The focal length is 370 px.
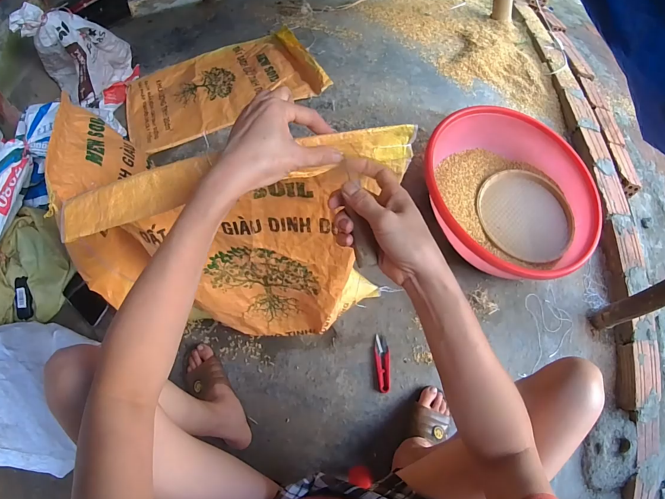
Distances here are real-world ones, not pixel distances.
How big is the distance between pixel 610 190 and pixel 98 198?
46.47 inches

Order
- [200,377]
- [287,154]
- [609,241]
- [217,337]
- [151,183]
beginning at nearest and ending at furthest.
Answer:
[287,154] → [151,183] → [200,377] → [217,337] → [609,241]

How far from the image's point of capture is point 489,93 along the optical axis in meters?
1.07

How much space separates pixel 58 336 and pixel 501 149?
48.18 inches

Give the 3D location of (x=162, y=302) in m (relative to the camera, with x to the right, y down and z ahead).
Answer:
(-0.139, 0.043, 0.274)

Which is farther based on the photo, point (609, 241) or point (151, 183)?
point (609, 241)

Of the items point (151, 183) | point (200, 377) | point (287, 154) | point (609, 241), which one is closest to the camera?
point (287, 154)

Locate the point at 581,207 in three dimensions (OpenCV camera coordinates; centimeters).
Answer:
(63.8, -11.3, 77.4)

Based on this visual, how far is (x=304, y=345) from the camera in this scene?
2.415ft

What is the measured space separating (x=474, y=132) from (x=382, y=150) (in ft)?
2.12

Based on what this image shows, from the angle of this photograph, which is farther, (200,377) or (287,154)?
(200,377)

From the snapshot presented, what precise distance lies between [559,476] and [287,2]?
5.982ft

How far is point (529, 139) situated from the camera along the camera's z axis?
86.8 cm

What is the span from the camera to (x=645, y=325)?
657 mm

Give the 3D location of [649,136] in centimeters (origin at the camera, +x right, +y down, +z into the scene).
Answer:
(63.0, -23.1, 49.2)

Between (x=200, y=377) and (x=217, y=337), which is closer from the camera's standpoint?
(x=200, y=377)

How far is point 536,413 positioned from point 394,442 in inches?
15.13

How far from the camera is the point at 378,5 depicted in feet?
4.26

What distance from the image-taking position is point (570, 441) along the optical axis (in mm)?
303

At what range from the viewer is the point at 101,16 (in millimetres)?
1304

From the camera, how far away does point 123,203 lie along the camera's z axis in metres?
0.34

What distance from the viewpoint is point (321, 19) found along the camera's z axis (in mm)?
1220

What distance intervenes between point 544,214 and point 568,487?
2.242ft
